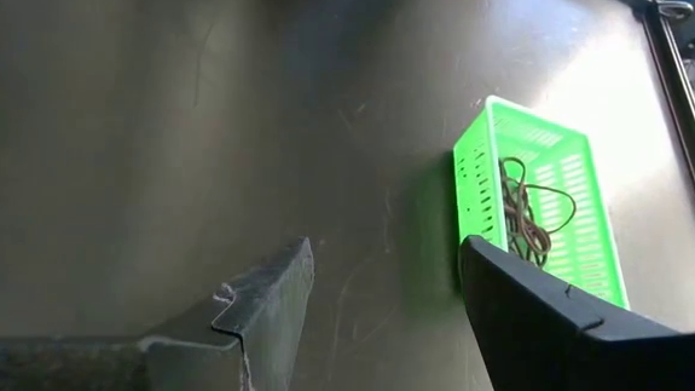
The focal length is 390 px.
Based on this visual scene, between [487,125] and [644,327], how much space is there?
9.26 inches

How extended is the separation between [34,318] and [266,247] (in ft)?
0.372

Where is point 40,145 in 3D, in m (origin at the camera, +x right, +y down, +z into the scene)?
(-0.160, -0.026, 0.206)

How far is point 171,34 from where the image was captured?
0.257 m

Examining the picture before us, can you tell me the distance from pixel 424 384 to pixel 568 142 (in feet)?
0.740

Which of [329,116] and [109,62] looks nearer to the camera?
[109,62]

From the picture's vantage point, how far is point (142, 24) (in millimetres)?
250

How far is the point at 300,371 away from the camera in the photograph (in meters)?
0.223

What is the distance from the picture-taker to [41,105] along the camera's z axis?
0.212 metres

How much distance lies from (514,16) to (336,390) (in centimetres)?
43.1

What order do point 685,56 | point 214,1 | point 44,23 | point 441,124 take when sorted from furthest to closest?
point 685,56
point 441,124
point 214,1
point 44,23

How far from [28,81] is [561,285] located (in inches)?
10.50

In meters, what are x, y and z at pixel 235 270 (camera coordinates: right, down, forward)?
(-0.064, 0.043, 0.226)

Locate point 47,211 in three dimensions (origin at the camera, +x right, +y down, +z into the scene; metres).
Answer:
(-0.150, 0.008, 0.198)

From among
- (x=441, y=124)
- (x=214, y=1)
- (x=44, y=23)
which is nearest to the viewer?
(x=44, y=23)

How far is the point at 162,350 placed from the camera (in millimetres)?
37

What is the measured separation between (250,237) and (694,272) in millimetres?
488

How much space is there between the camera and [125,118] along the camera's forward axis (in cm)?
22.7

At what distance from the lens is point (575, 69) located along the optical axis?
460 millimetres

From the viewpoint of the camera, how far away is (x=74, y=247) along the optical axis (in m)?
0.198

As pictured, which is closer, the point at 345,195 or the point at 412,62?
the point at 345,195

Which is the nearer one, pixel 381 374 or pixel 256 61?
pixel 381 374

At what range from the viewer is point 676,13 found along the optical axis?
0.601 m
